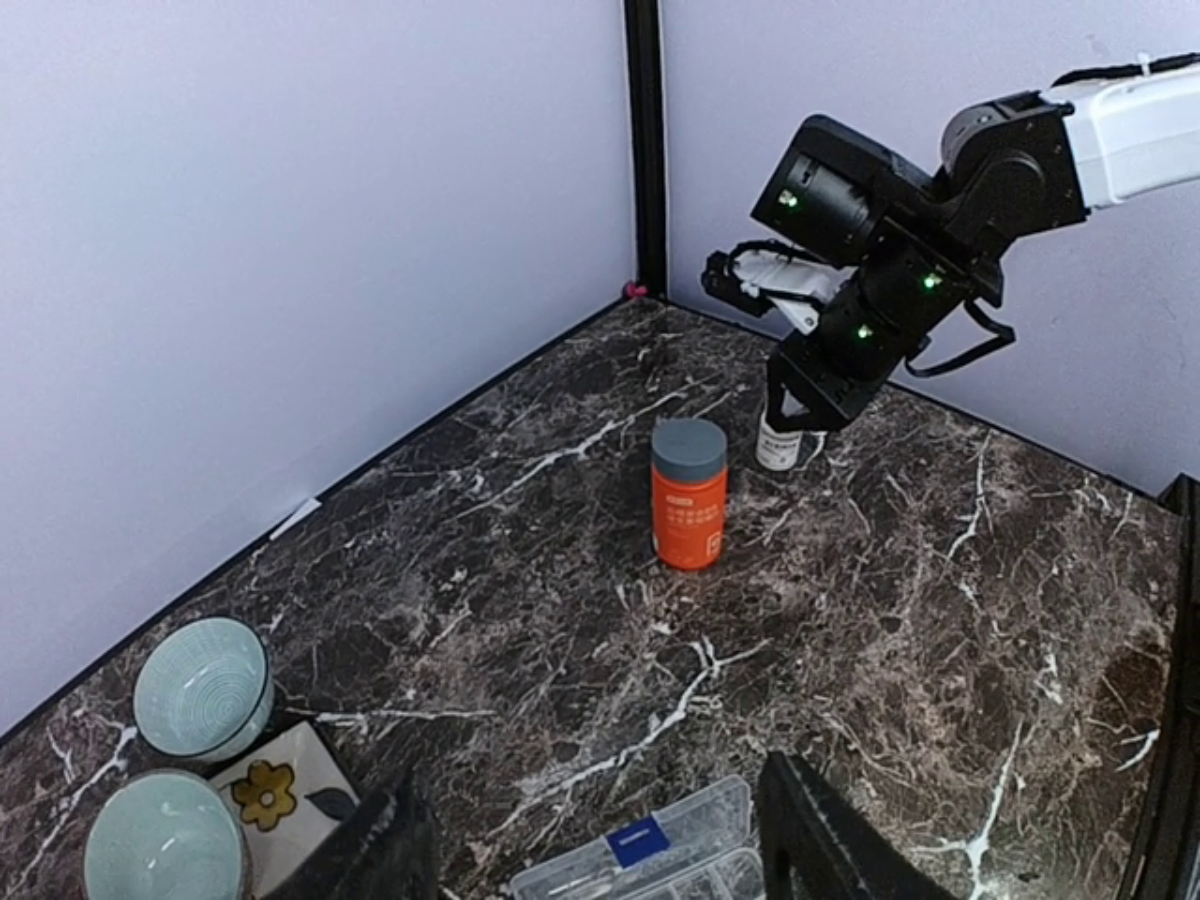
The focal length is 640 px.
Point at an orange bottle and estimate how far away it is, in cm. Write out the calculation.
Position in the image: (689, 469)
Edges: (653, 494), (724, 494)
Span in pixels = 724 - 653 = 71 px
True span ~ 5.0 cm
Depth = focal length * true span / span in pixels = 640 * 5.0 / 71 = 45.1 cm
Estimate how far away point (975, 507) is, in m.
0.498
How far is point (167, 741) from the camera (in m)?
0.334
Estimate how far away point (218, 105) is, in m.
0.385
